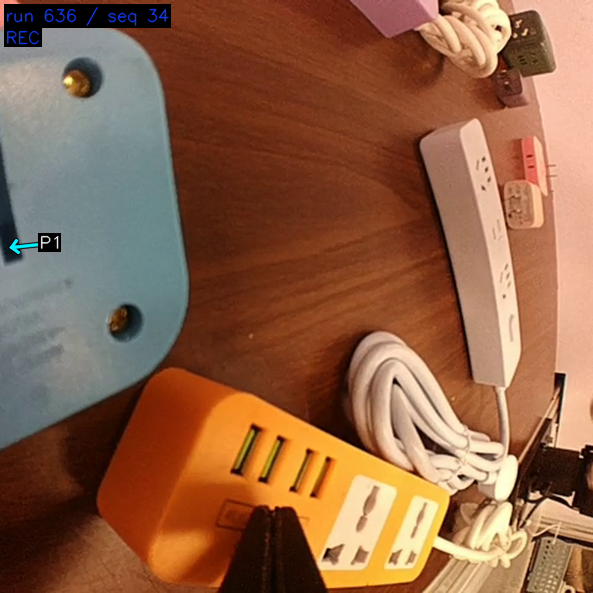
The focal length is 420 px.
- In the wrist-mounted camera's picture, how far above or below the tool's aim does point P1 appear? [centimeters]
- up by 7 cm
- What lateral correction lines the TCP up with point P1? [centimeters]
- left by 3 cm
